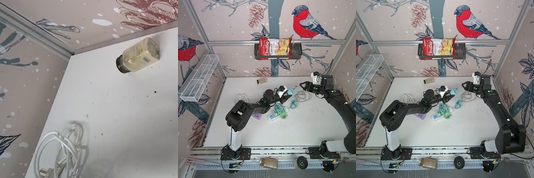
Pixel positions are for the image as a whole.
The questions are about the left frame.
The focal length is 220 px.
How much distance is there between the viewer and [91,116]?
0.64 m

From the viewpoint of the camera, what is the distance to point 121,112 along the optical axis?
0.55 metres

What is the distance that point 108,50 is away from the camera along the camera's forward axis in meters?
0.72

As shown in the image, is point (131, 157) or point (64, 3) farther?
point (64, 3)

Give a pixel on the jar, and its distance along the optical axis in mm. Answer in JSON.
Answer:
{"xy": [137, 59], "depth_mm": 515}

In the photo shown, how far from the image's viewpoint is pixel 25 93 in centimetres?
90.2

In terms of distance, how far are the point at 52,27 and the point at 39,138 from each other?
368 millimetres

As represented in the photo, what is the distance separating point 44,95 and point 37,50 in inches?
5.99

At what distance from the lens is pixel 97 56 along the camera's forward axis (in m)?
0.75

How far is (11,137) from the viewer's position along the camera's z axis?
0.87m

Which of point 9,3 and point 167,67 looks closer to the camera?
point 167,67

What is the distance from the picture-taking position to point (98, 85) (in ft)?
2.23

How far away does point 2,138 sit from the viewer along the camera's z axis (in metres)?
0.86

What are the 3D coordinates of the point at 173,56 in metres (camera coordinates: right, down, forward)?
(0.182, -0.069, 0.472)

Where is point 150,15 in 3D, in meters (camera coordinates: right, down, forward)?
(0.157, -0.184, 0.583)

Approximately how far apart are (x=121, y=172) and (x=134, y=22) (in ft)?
1.26

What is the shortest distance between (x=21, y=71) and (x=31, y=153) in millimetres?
266

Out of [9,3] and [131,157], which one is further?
[9,3]
